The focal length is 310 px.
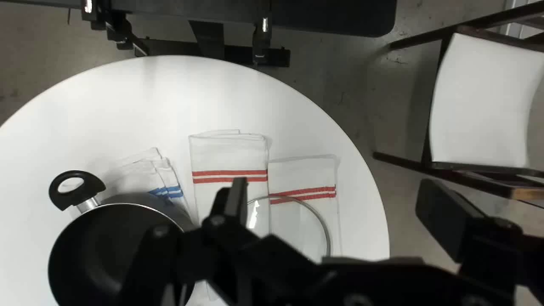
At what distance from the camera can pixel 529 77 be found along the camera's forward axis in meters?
1.064

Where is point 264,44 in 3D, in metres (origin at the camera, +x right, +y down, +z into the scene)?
(-0.013, -0.166, 0.472)

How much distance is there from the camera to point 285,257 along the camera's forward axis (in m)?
0.089

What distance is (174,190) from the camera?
63.5cm

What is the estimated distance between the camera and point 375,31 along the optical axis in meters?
0.460

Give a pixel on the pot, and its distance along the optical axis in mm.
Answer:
(106, 250), 629 mm

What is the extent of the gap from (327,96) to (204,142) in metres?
1.000

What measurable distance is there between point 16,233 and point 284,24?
0.641 metres

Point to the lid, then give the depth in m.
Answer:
[297, 230], 0.665 m

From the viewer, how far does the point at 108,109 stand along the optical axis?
0.606 metres

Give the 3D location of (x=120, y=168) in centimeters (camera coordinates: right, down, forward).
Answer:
(-30.1, 2.9, 61.8)

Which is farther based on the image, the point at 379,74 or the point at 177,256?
the point at 379,74

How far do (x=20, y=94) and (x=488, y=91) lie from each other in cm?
183.5

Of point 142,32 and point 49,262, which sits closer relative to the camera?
point 49,262

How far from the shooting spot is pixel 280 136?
643mm

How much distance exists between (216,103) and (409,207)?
1.356m

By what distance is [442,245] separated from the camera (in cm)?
14.0

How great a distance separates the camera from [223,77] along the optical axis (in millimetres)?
621

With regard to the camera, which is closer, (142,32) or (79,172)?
(79,172)
